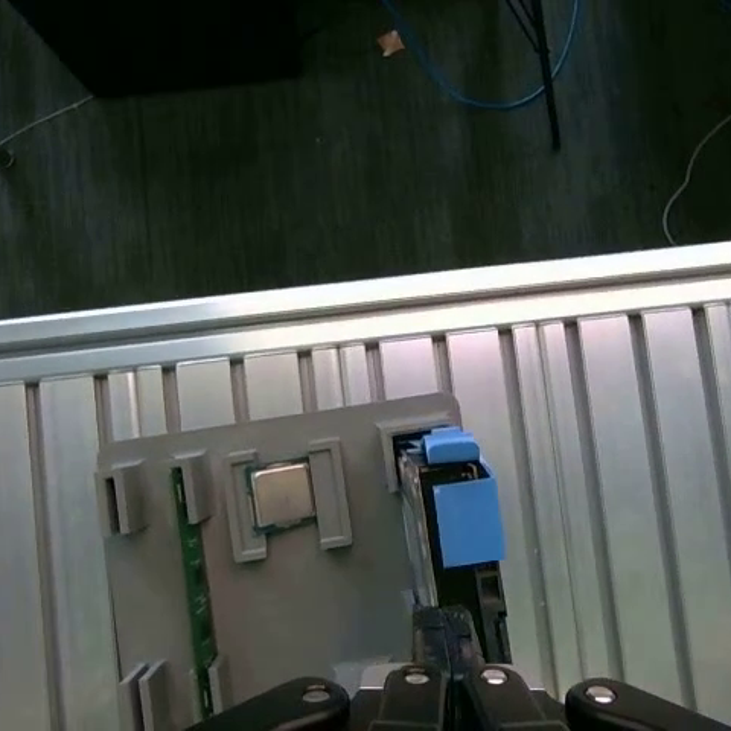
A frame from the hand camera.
- Figure out whether the disk or the shiny processor is nearer the camera.
(A) the shiny processor
(B) the disk
- (B) the disk
- Could you tell me whether the shiny processor would fit into a gap 5 cm wide?
(A) No
(B) Yes
- (B) Yes
- Please give distance of the disk near (459, 510) from the green memory stick near (191, 564).
(A) 11.4 cm
(B) 4.3 cm
(C) 18.6 cm
(D) 7.0 cm
- (C) 18.6 cm
